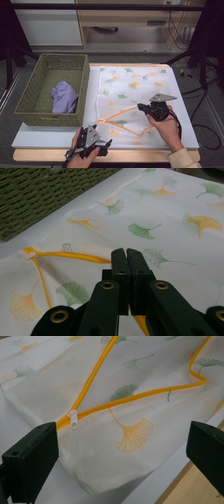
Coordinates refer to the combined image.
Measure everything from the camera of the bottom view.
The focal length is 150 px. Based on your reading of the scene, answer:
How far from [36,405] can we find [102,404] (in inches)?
3.71

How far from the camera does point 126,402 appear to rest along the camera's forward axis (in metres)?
0.21

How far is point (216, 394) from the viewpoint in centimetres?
20.9

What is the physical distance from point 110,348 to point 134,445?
22.9cm

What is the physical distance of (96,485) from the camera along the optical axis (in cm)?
13.7

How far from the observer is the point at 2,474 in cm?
6.0

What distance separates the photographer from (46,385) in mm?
239

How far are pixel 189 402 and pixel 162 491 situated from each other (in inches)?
4.82

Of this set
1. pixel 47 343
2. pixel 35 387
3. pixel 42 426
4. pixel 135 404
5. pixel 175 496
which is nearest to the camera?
pixel 42 426

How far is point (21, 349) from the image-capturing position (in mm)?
333

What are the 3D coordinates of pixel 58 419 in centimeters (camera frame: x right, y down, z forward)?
(-6.7, 0.0, 18.9)

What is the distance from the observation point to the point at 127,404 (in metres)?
0.20

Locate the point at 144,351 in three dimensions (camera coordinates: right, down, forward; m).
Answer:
(0.061, -0.131, 0.294)

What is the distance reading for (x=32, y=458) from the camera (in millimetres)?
67

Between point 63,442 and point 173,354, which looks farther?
point 173,354

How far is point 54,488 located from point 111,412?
0.354 ft

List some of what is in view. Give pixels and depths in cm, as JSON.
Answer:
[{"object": "orange zipper tape", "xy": [97, 370], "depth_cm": 25.0}]

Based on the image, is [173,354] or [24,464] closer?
[24,464]
